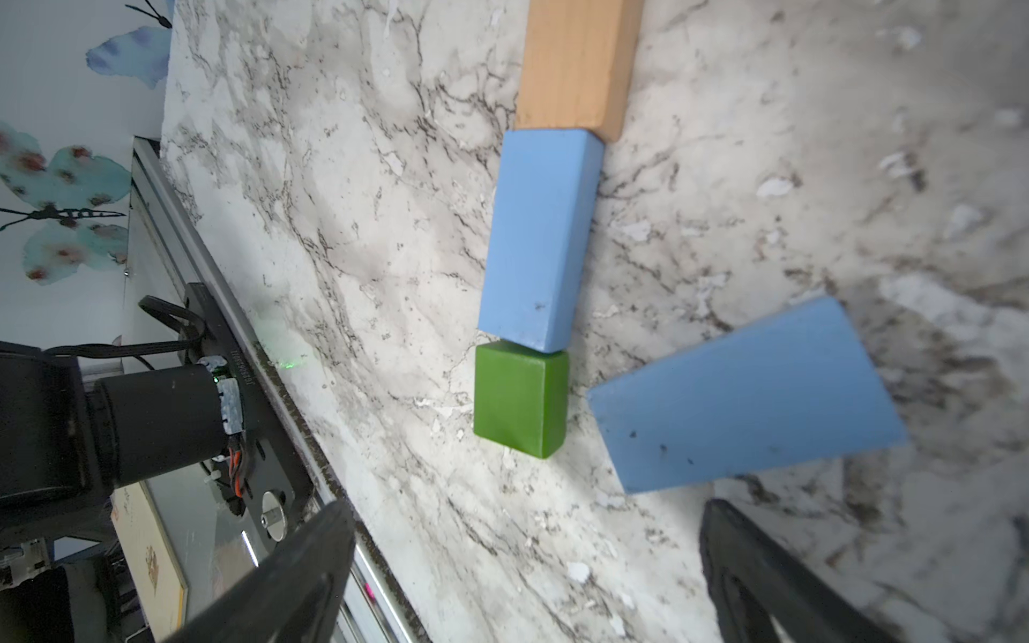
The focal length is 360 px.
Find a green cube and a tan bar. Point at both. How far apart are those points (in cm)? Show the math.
Green cube: pixel (521, 397), depth ≈ 11.6 cm
Tan bar: pixel (579, 61), depth ≈ 9.8 cm
Gap in the image plane ≈ 9.0 cm
Depth gap = 11.6 - 9.8 = 1.8 cm
Distance = √(gap in the image plane² + depth gap²) = √(9.0² + 1.8²) = 9.2 cm
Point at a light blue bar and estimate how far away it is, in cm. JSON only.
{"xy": [542, 240], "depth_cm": 10.8}
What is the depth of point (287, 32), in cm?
20.4
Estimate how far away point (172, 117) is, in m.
0.317
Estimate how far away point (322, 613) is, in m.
0.085
